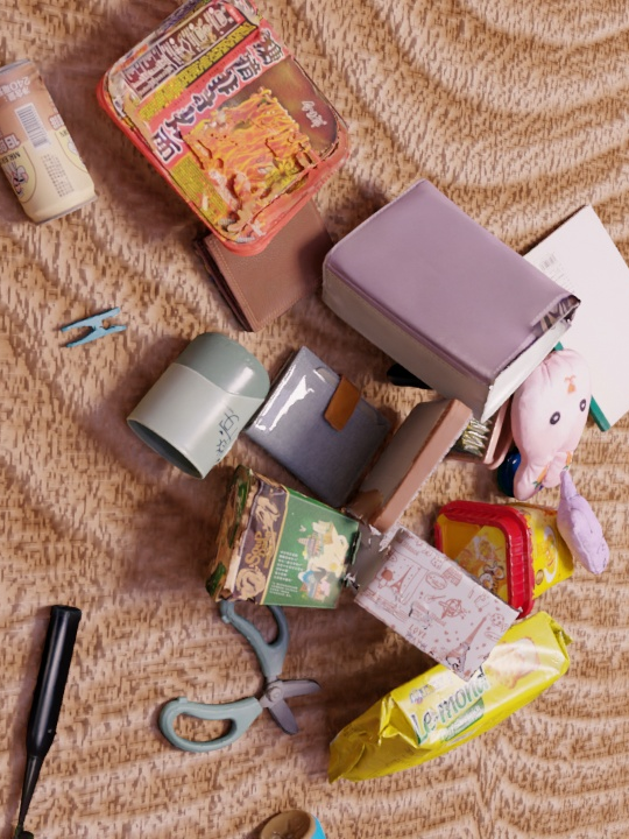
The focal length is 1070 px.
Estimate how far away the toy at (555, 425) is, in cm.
110.3
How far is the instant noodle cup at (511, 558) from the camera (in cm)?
110.8
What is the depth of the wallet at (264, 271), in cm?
97.0
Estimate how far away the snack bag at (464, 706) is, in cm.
104.9
